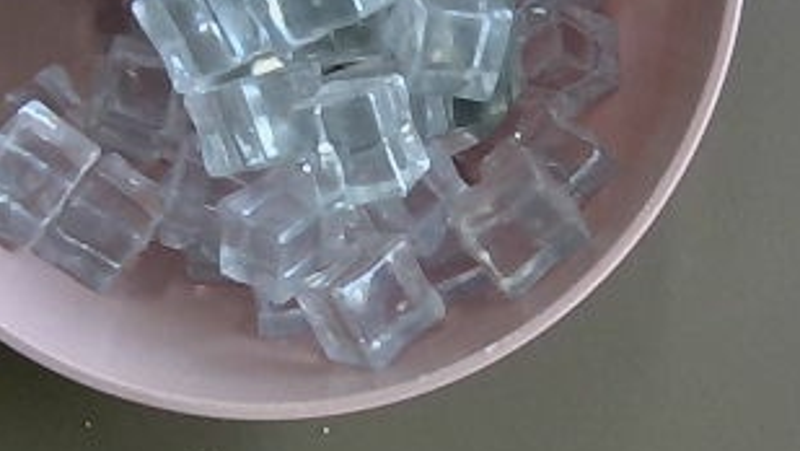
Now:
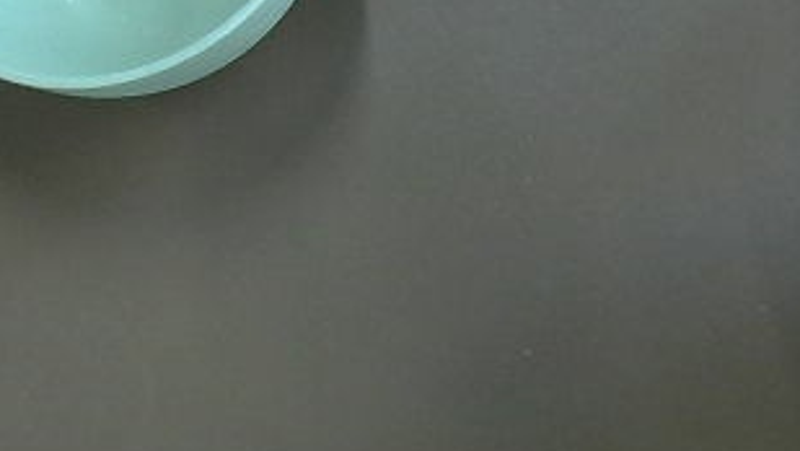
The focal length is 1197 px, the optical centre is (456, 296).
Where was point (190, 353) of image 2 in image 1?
out of view
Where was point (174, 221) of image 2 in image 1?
out of view
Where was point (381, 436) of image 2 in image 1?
out of view
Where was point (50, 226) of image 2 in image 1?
out of view
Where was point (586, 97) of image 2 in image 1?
out of view
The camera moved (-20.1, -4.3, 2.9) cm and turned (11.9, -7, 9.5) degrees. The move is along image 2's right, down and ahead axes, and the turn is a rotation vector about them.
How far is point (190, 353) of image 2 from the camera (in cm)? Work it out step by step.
Match in image 1: out of view, so can't triangulate
Estimated depth ~ 36.5 cm
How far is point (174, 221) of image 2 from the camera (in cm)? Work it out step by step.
Match in image 1: out of view, so can't triangulate
Estimated depth ~ 37.2 cm
